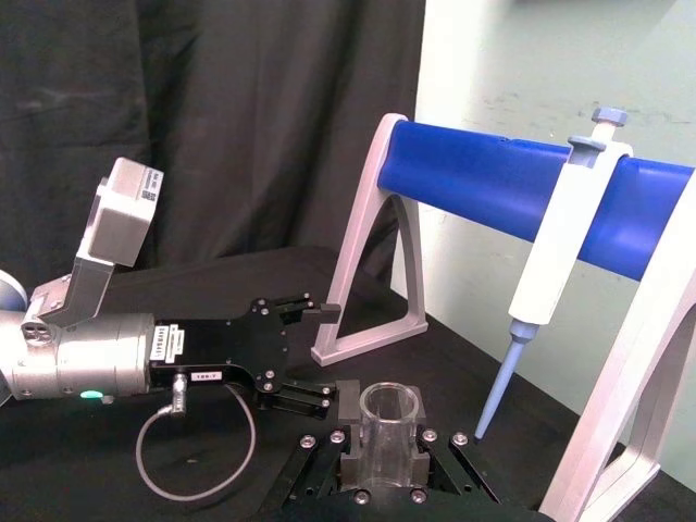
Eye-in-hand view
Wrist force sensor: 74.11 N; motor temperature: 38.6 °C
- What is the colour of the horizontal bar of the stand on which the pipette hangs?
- Blue
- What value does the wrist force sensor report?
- 74.11 N
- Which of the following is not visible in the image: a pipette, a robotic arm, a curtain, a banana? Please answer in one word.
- Banana
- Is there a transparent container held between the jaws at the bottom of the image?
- Yes, there is.
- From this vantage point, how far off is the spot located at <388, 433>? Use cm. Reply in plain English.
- 12.7 centimetres or so.
